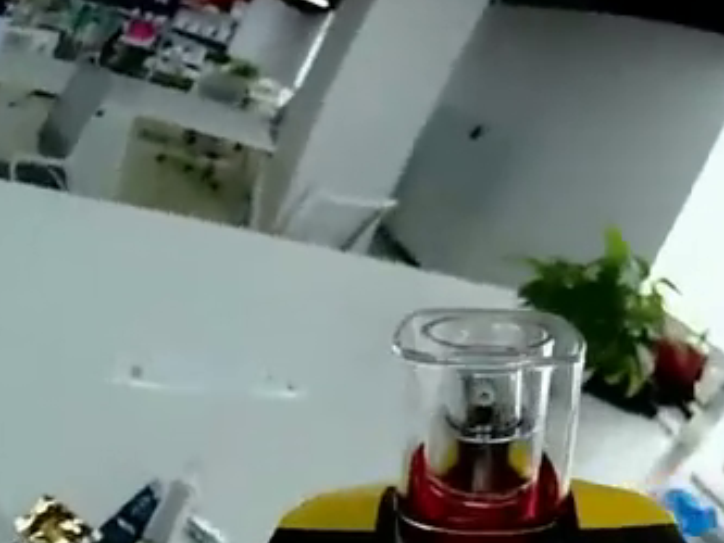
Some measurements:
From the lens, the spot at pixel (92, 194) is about 200 centimetres away.
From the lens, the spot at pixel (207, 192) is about 366 centimetres away.
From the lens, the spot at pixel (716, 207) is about 175 centimetres away.
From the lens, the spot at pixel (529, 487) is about 8 centimetres away.
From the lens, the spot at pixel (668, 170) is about 197 centimetres away.
